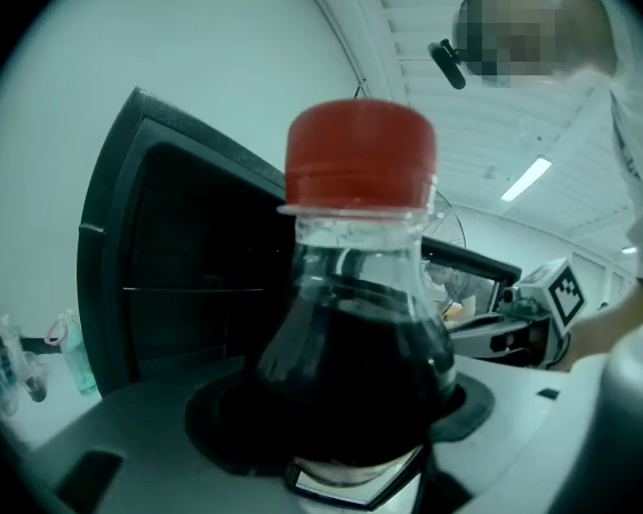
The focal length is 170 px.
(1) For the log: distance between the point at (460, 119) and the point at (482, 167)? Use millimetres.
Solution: The distance is about 961 mm.
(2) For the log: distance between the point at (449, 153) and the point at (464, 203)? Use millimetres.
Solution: The distance is about 1482 mm.
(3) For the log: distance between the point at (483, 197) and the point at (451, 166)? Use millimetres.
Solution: The distance is about 1014 mm.
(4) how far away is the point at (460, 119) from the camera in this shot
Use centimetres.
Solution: The point at (460, 119) sits about 131.8 cm away.
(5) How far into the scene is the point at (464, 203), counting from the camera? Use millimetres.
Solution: 2828 mm or so.
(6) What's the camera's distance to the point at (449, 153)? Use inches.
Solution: 76.1 in or so.
